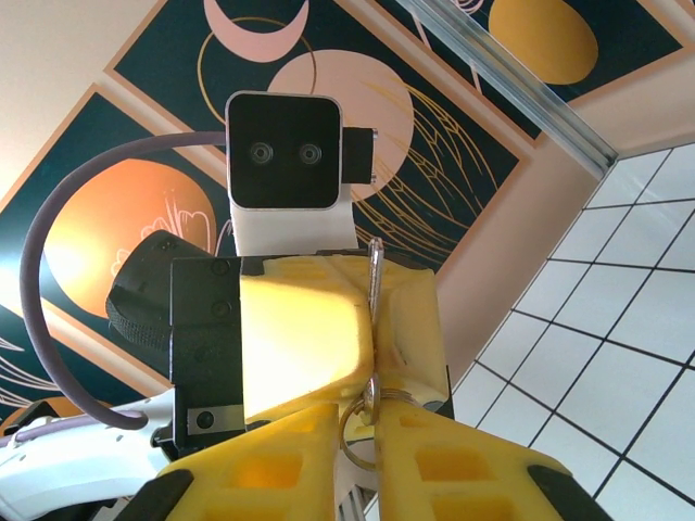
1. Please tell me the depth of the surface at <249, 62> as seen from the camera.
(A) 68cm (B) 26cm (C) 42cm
(A) 68cm
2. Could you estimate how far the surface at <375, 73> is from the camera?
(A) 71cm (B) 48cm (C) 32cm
(A) 71cm
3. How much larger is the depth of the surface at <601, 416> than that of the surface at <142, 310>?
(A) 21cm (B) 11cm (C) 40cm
(A) 21cm
